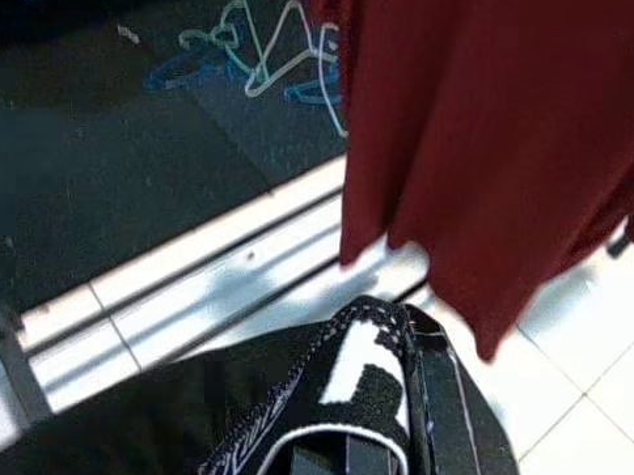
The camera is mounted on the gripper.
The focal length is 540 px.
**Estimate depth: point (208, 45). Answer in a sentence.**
The distance between the lens and point (208, 45) is 52.7 in.

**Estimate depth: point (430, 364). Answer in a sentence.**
The distance between the lens and point (430, 364) is 3.0 in.

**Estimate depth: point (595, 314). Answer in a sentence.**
The distance between the lens and point (595, 314) is 38.8 in.

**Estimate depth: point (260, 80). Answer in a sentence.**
The distance between the lens and point (260, 80) is 50.0 in.

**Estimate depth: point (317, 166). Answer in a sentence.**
The distance between the lens and point (317, 166) is 43.7 in.

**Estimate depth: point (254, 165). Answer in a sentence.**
The distance between the lens and point (254, 165) is 43.5 in.

